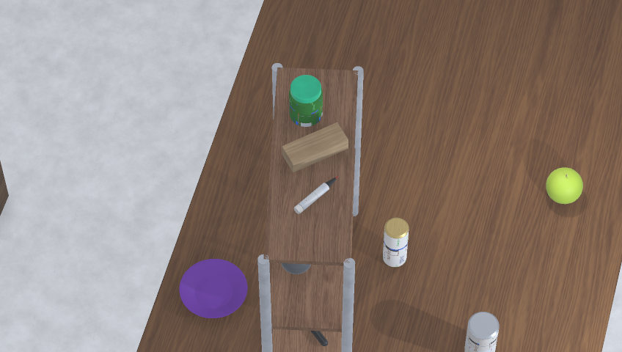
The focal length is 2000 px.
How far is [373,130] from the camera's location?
15.204ft

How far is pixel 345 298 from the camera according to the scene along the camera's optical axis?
3.909m

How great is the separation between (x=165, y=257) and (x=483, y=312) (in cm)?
142.0

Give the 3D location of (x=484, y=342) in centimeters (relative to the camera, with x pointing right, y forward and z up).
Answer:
(36.6, 422.2, -35.1)

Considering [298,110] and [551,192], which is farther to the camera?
[551,192]

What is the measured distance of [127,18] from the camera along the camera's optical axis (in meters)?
5.872

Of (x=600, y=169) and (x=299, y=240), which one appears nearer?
(x=299, y=240)

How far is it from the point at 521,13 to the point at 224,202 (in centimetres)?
88.4

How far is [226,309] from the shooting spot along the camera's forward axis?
436.8cm

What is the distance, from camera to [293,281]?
4.096 meters

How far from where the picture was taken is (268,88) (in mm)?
4697

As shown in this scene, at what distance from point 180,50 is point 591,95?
60.60 inches

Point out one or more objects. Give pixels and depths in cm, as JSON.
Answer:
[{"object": "jar", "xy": [306, 100], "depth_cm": 389.5}, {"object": "can", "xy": [482, 333], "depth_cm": 421.4}]

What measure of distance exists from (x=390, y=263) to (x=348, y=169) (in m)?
0.554

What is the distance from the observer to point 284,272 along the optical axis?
4.108 meters

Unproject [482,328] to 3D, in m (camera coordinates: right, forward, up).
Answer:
(0.361, 4.219, -0.323)

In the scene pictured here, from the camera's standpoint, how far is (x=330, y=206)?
3876 millimetres

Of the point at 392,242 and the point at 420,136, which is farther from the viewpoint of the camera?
the point at 420,136
